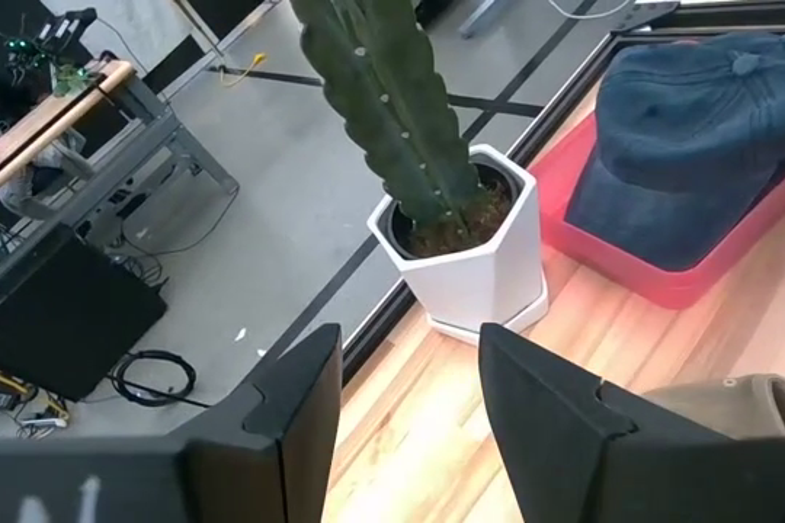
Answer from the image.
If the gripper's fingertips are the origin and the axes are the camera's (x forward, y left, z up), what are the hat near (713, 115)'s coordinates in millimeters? (282, -279, 146)
